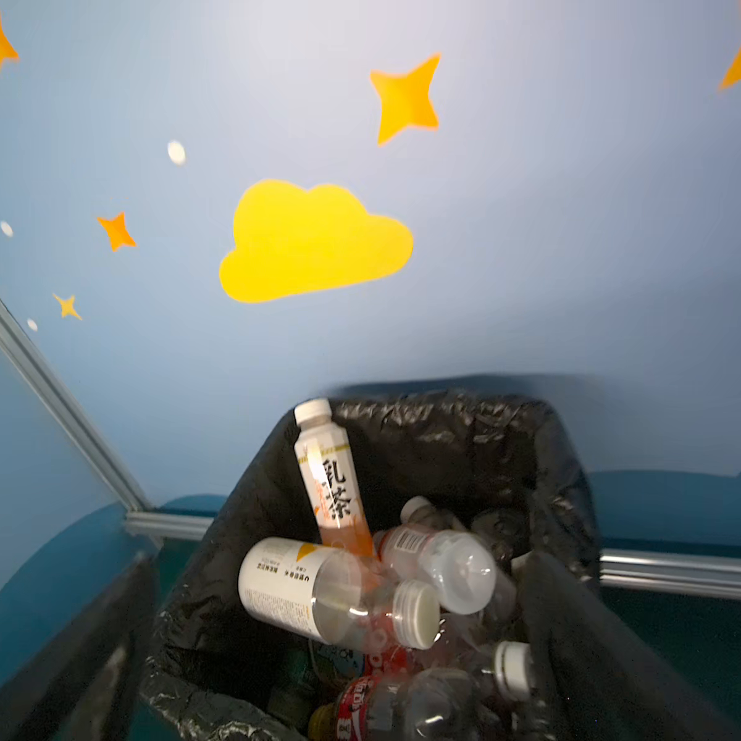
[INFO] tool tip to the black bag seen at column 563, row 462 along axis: 7.2in.
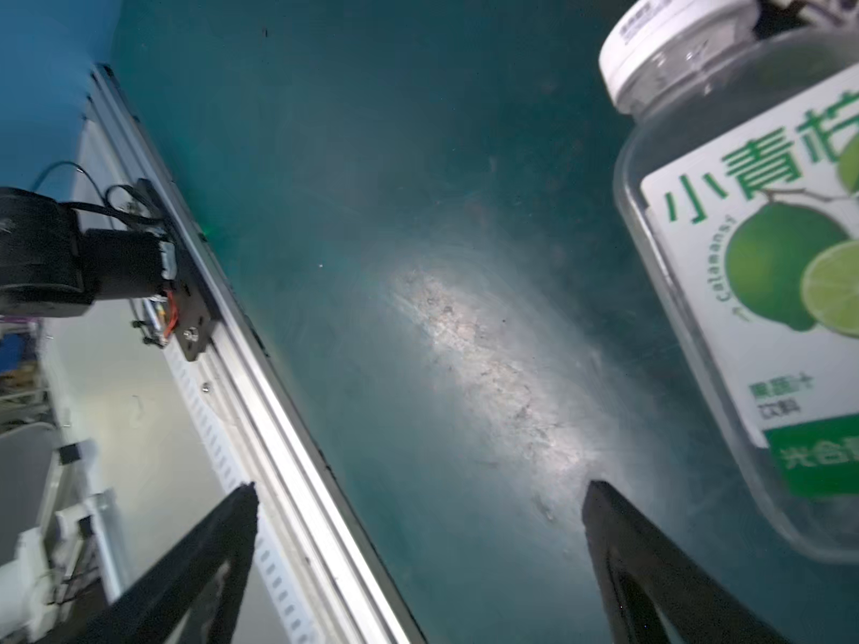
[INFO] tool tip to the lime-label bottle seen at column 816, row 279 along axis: 1.0in.
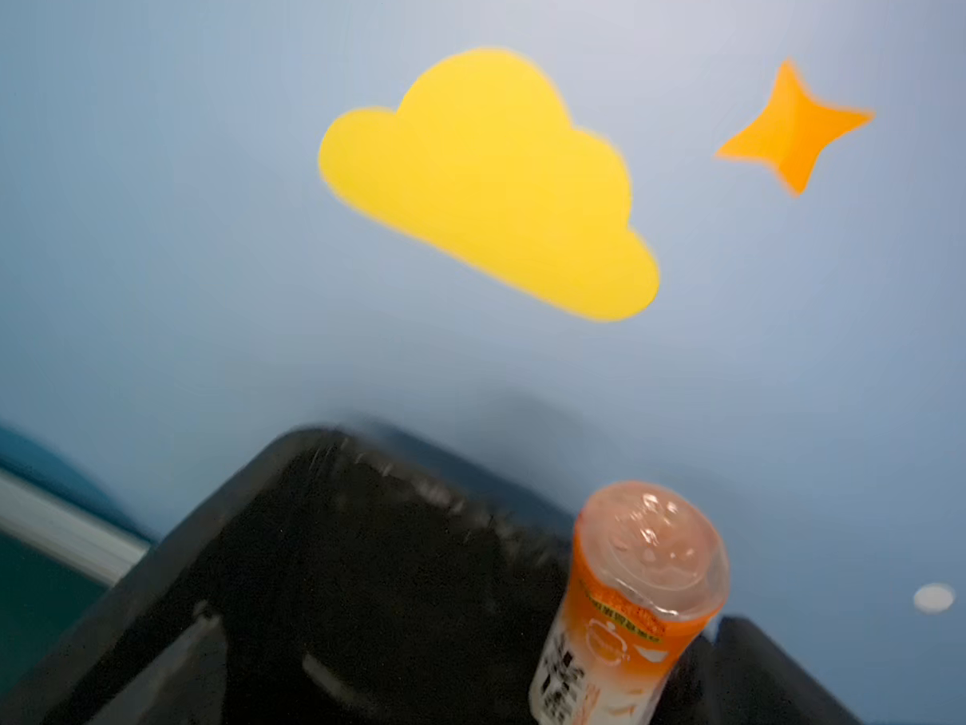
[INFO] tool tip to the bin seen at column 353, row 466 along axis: 8.4in.
